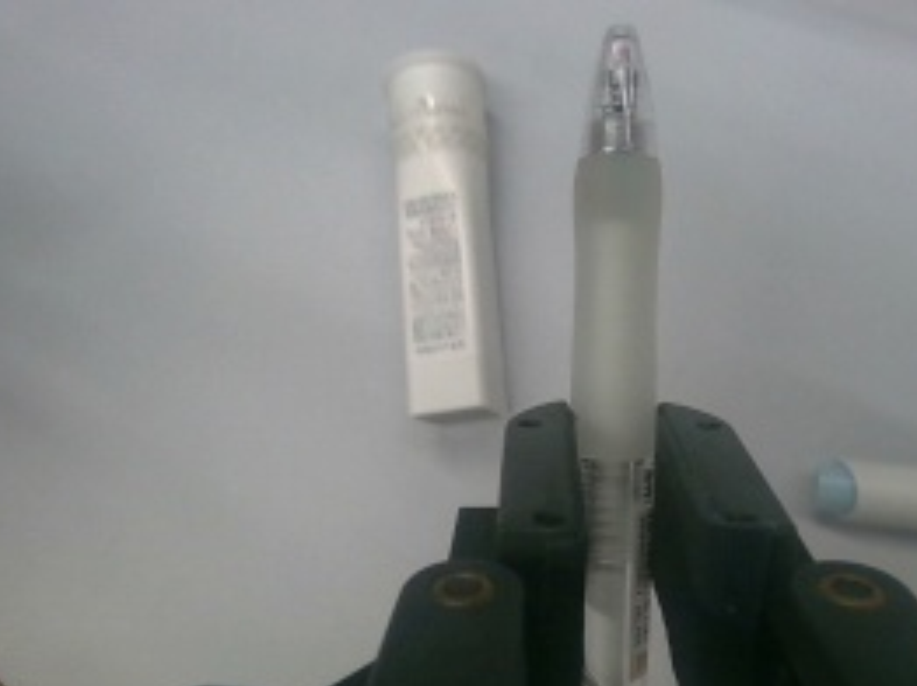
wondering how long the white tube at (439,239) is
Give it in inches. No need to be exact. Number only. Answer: 4
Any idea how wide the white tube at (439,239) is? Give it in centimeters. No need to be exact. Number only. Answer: 2
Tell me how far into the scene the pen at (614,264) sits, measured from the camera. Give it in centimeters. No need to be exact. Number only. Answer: 8
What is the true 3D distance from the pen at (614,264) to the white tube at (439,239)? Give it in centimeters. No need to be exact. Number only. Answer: 11
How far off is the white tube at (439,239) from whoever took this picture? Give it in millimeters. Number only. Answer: 180
